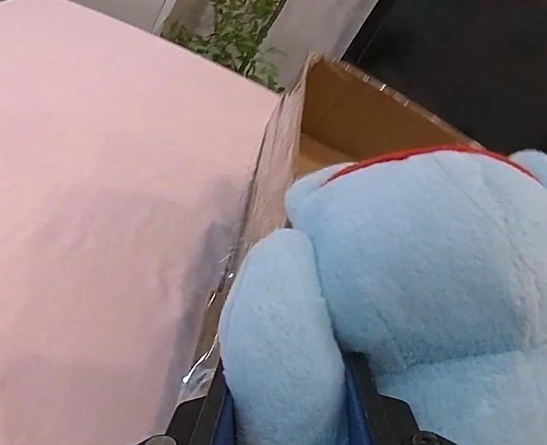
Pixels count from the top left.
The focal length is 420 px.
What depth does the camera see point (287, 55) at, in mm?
Approximately 1205 millimeters.

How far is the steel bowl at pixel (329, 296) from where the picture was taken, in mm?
No steel bowl in view, so I can't say.

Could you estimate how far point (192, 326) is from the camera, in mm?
Its depth is about 255 millimeters.

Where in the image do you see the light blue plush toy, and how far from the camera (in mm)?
(433, 275), 101 millimeters

